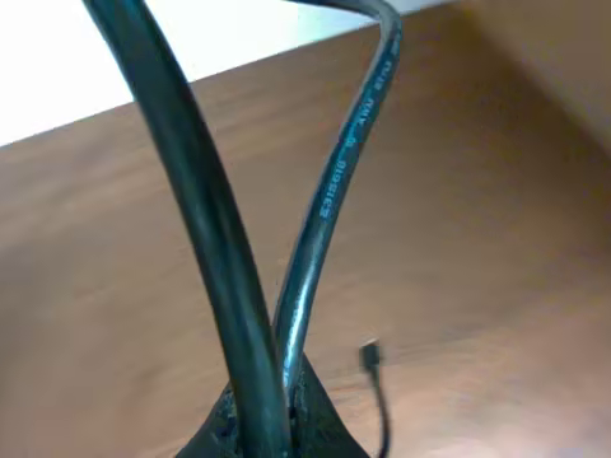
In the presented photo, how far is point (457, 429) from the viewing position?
1.152 feet

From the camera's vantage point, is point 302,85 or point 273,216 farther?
point 302,85

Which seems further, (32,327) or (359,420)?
(32,327)

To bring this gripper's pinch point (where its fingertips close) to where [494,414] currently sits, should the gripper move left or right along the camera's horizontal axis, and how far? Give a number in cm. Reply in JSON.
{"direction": "right", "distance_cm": 16.6}

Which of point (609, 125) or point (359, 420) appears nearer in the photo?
point (359, 420)

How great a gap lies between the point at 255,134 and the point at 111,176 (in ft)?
0.57

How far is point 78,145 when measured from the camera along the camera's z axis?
0.47 metres

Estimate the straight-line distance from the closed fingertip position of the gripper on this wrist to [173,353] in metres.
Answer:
0.31

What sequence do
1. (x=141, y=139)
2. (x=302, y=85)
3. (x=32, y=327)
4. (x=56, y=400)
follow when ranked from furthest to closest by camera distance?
(x=302, y=85) > (x=141, y=139) > (x=32, y=327) > (x=56, y=400)

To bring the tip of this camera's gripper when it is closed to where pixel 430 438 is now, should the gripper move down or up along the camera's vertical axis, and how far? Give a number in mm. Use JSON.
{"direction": "down", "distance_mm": 138}

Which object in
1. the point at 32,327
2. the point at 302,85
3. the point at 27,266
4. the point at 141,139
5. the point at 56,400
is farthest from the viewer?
the point at 302,85

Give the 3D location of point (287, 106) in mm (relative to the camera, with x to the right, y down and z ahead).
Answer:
(-24, -152, 510)

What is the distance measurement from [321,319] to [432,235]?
0.477ft

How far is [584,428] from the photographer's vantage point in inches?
14.05

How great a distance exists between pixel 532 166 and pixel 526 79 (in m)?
0.14

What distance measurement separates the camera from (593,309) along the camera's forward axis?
40.4cm

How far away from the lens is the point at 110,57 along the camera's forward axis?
0.45 metres

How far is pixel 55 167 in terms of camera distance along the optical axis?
1.506 ft

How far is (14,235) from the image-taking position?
417mm

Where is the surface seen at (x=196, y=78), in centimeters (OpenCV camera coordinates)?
(-14.2, -19.6, 52.6)

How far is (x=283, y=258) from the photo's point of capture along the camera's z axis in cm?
41.6

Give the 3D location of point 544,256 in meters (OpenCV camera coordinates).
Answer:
(0.236, 0.027, 0.428)

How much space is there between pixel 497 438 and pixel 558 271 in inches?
6.81

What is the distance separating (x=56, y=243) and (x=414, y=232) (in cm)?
37.4

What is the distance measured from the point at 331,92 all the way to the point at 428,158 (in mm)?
147

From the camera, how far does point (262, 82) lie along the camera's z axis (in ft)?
1.74

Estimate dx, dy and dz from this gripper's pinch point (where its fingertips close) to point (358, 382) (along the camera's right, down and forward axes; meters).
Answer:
(0.053, 0.099, 0.270)
